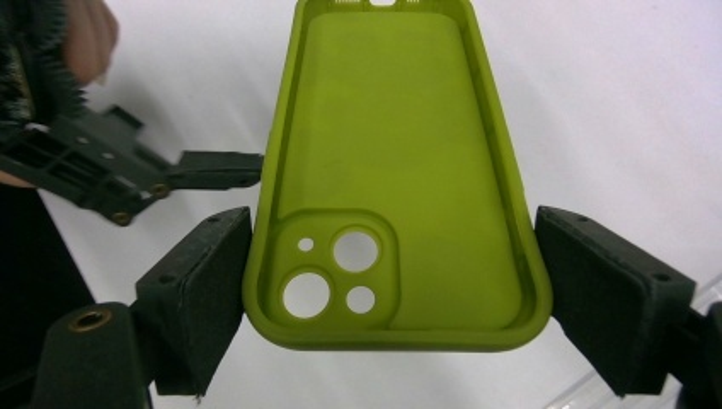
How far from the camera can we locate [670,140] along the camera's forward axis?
0.256 m

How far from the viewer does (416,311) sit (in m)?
0.088

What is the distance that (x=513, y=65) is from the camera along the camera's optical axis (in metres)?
0.266

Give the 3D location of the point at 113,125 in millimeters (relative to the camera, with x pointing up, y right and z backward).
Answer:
(34, -105, -156)

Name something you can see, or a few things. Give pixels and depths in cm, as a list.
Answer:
- case (401, 154): 12.4 cm

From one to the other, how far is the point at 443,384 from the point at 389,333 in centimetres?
17.4

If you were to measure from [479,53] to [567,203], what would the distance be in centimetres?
14.1

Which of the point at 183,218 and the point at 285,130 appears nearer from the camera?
the point at 285,130

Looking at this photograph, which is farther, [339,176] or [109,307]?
[339,176]

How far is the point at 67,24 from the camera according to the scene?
0.141m

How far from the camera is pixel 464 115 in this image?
142mm

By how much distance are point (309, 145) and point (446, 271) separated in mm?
62

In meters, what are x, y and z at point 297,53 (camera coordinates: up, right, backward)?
(0.063, -0.026, -0.153)

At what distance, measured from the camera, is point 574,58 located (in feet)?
0.877

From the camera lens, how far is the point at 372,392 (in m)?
0.225

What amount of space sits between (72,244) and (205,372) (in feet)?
0.780

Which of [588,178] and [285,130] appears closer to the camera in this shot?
[285,130]

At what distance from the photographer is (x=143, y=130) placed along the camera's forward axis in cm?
25.7
